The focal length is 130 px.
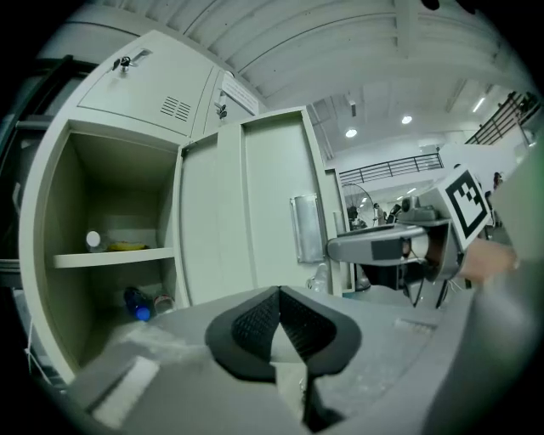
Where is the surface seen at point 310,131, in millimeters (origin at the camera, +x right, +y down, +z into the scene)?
(53, -136, 168)

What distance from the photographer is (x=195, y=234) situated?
0.198m

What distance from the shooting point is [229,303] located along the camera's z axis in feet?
0.241

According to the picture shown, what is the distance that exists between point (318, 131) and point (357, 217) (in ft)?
14.111

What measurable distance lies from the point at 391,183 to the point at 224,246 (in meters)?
6.275

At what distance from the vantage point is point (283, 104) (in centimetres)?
119.3

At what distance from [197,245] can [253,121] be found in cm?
23.1

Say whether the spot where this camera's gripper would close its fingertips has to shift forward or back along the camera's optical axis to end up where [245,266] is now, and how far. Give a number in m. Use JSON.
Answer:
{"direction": "forward", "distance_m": 0.053}

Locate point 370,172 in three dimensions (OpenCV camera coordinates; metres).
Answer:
(3.995, -2.072, 4.538)

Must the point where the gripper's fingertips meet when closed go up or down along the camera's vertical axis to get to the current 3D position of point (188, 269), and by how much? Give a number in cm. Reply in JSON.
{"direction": "down", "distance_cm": 3.4}

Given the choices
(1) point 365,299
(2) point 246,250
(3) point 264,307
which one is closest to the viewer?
(3) point 264,307

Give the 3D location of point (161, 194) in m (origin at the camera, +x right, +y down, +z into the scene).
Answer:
(-0.413, -0.094, 0.371)

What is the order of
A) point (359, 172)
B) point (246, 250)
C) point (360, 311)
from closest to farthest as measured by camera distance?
point (360, 311) → point (246, 250) → point (359, 172)

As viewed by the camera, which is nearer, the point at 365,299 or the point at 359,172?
the point at 365,299

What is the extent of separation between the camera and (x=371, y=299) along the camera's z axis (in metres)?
1.134

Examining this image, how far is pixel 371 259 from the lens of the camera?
0.101m

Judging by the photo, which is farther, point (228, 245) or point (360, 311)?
point (228, 245)

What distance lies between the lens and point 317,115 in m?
3.528

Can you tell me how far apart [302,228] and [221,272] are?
0.138 metres

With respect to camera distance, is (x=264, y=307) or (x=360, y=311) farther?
(x=264, y=307)

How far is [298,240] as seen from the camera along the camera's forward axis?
0.163 metres

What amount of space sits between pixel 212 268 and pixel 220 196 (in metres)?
0.115

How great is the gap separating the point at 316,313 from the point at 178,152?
1.082 feet

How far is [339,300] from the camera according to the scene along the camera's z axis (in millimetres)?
74

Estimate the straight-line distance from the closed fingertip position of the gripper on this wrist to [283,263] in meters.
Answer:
0.055

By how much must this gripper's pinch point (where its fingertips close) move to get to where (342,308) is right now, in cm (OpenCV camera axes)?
(3.1, -0.1, -4.7)

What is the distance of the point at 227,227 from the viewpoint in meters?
0.175
